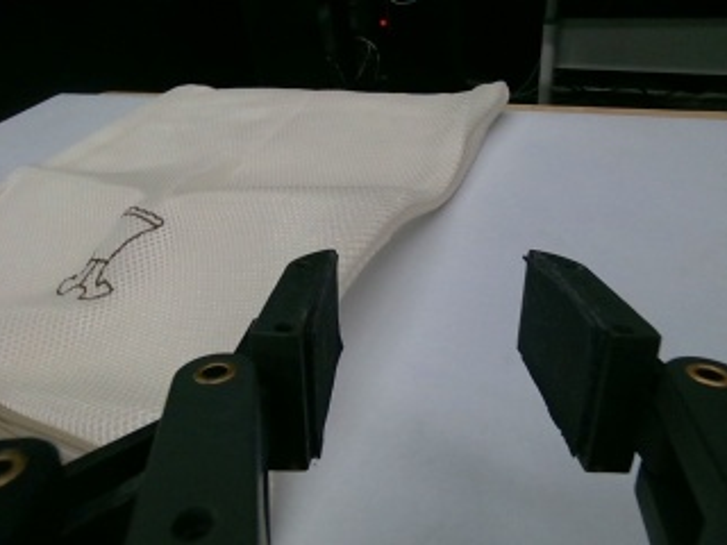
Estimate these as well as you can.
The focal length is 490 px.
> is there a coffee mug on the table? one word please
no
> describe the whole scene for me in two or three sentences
a white mesh fabric item with a dark outline drawing on it lies on a pale tabletop, mostly on the left. two black gripper jaws reach in from the bottom, spread apart. the background past the table is mostly dark, with a small red light and part of a grey frame.
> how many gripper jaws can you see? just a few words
two gripper jaws
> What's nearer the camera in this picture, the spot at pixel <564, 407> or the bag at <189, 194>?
spot at pixel <564, 407>
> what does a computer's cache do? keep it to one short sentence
it keeps often-used data close at hand so it can be fetched faster.
